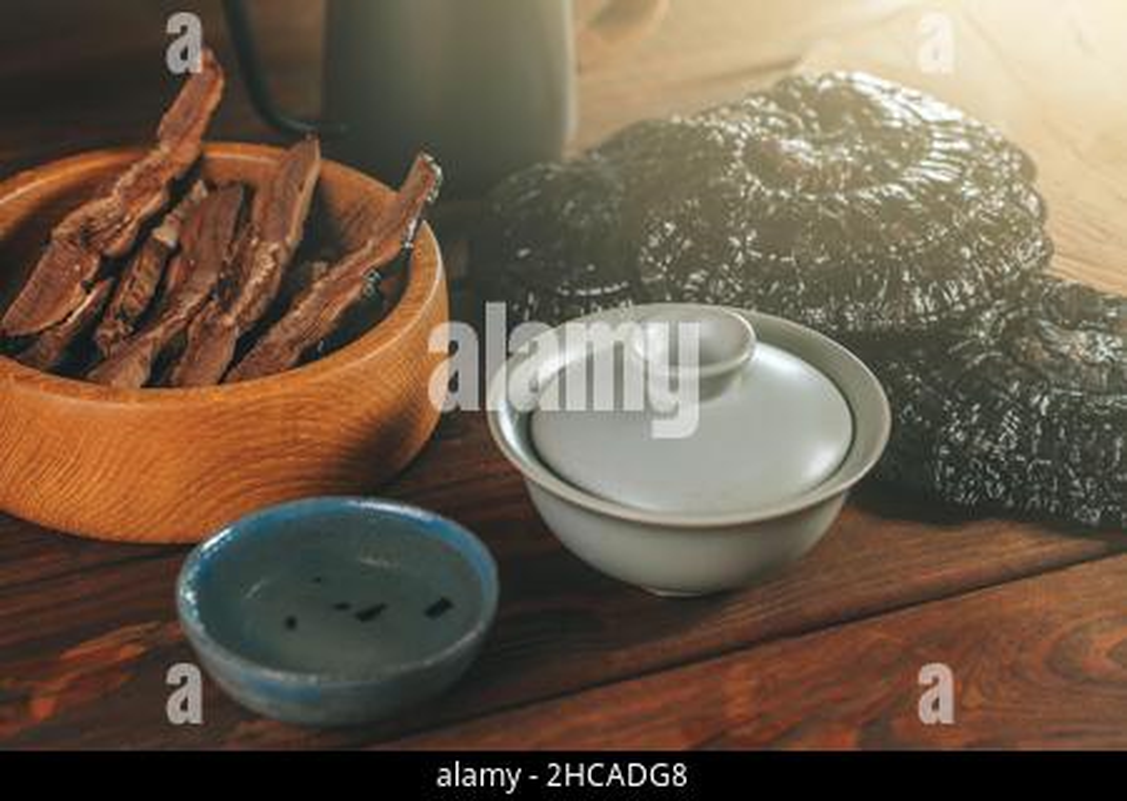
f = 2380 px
- teleop here, will the lid knob fit between the pads at 0.65 inches open? True or false?
- false
- Can you tell whether the white porcelain gaiwan is broader than 3 inches? True or false?
- true
- From the image, estimate how long the teapot lid near (689, 416) really is. (in inches)
- ~3.0 inches
- I want to know how far the white porcelain gaiwan is from the camera. (in inches)
- ~22.5 inches
- Depth to the small blue bowl near (336, 609), please. (in inches)
- ~22.8 inches
- how long is the small blue bowl near (336, 609) actually, not in the image
(in inches)
- ~3.0 inches
- Tell me if the dried mushroom slice near (254, 269) would slide into a 1 inch opening without touching the sides. True or false?
- true
